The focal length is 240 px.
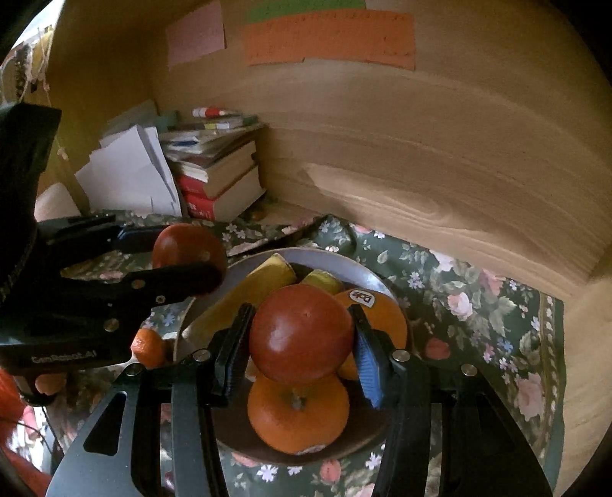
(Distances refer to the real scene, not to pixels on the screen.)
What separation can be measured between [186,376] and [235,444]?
0.106 m

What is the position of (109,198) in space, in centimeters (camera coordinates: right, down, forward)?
(-32.3, -9.3, 29.8)

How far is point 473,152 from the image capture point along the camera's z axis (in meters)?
0.170

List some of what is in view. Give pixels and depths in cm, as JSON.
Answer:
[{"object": "wooden wall", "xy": [420, 152], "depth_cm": 20.5}, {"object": "stickered orange", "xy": [377, 313], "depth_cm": 14.0}, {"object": "plate", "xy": [367, 273], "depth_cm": 21.2}, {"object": "floral cloth", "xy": [477, 306], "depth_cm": 20.4}]

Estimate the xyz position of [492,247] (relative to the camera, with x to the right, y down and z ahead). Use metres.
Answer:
(0.232, -0.008, 0.214)

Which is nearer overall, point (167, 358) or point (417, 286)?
point (167, 358)

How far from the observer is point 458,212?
0.723 feet

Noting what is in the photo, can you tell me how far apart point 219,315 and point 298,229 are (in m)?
0.148

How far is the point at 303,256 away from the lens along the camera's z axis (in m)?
0.236

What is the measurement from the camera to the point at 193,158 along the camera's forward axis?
241 millimetres

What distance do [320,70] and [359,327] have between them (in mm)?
250

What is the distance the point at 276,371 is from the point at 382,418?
0.103 m

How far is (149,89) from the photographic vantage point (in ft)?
1.034

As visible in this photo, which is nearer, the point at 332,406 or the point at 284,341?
the point at 284,341

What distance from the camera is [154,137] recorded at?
0.750 feet

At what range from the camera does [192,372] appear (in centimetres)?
6.5

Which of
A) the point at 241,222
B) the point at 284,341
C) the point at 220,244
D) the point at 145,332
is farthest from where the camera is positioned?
the point at 241,222

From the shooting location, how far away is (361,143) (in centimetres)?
23.7
